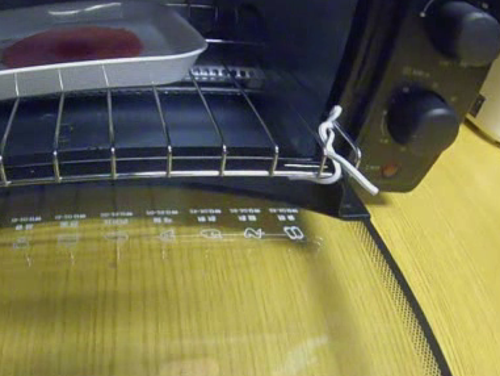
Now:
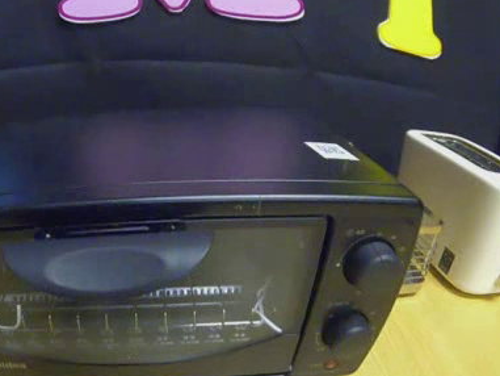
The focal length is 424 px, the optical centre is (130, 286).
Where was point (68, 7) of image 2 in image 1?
out of view
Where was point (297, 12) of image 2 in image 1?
out of view
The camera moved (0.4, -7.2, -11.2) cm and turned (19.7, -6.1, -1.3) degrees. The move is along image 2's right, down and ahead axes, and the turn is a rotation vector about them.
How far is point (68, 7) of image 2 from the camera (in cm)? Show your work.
In image 1: out of view, so can't triangulate
Depth by eye ≈ 49.5 cm
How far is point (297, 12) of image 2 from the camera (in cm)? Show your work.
In image 1: out of view, so can't triangulate
Depth by eye ≈ 50.8 cm
